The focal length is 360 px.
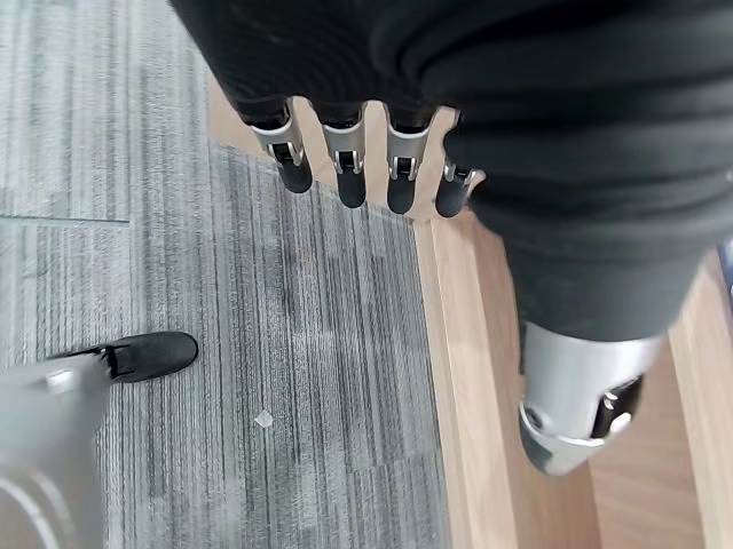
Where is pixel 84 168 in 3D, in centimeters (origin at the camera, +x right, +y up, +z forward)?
(-41.5, 17.8, 51.1)

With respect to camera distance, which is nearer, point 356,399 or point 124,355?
point 124,355

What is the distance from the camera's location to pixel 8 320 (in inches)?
17.76

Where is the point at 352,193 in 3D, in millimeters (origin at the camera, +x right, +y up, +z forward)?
(-12, 49, 175)

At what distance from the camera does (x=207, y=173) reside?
58.3 cm

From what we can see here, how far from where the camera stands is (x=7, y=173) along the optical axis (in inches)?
18.58

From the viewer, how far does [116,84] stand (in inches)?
21.43

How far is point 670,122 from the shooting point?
4.1 cm

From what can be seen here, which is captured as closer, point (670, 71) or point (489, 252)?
point (670, 71)

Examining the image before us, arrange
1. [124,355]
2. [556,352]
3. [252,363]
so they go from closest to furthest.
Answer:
1. [556,352]
2. [124,355]
3. [252,363]

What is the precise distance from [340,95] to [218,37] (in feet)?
0.08

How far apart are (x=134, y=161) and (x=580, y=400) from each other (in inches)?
25.85

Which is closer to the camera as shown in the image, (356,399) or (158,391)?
(158,391)

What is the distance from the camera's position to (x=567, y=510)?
0.71 m

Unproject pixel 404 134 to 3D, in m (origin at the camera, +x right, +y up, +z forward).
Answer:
(0.011, 0.059, 0.133)

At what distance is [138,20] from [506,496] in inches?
40.47

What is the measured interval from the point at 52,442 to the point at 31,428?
0.050 ft

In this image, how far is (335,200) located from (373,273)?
0.515 ft

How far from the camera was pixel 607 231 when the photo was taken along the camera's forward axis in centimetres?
5.0

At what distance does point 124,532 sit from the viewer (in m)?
0.47

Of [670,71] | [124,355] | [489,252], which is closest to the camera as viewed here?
[670,71]

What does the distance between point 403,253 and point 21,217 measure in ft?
1.92

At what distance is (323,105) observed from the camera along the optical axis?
99 millimetres
